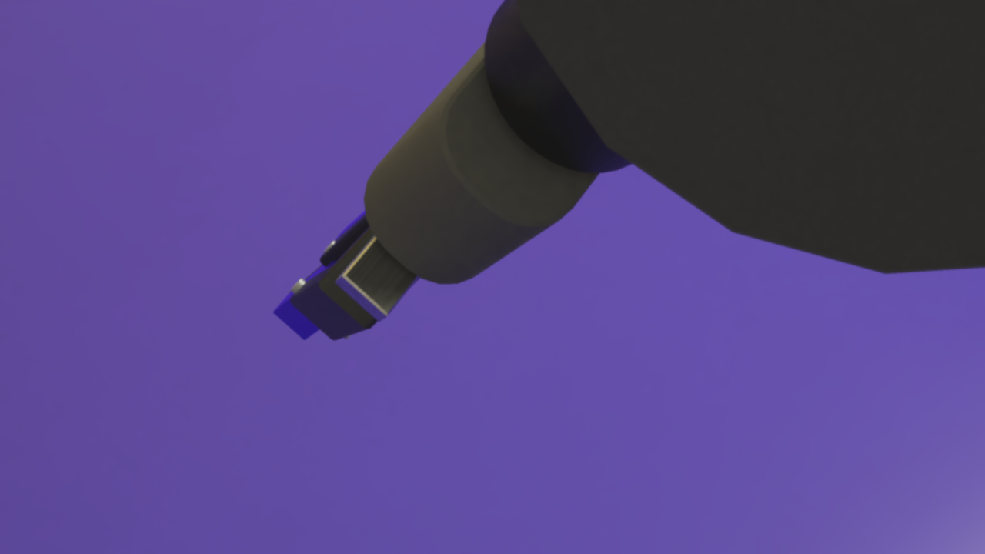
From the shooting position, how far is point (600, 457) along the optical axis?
0.732m

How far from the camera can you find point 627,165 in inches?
12.88

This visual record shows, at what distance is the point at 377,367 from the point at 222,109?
9.06 inches

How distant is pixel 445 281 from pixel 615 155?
60 mm

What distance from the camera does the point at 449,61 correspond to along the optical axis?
0.954m

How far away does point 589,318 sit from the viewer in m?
0.798

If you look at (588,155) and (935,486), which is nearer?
(588,155)

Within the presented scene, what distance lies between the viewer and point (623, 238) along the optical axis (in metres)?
0.842

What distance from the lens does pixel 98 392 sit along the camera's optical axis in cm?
75.2

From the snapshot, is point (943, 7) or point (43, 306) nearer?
point (943, 7)

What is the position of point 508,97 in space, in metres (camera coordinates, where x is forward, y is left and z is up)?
(0.315, -0.003, 0.037)

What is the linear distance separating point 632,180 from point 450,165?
0.571 m

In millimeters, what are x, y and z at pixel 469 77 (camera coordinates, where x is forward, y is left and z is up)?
(323, 5, 42)

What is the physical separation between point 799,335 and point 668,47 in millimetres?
600

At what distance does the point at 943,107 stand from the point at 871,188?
0.70 inches

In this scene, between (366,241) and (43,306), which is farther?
(43,306)

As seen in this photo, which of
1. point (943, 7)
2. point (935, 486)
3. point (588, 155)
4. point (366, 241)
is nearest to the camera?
point (943, 7)

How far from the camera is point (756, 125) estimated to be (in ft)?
0.706

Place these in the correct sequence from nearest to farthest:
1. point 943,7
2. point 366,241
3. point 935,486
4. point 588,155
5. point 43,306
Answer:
point 943,7 < point 588,155 < point 366,241 < point 935,486 < point 43,306

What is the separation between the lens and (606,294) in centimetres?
81.1

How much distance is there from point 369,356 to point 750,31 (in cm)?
58.2

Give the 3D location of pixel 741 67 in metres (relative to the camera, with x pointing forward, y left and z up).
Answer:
(0.210, -0.034, 0.029)

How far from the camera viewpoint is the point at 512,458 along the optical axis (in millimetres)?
729
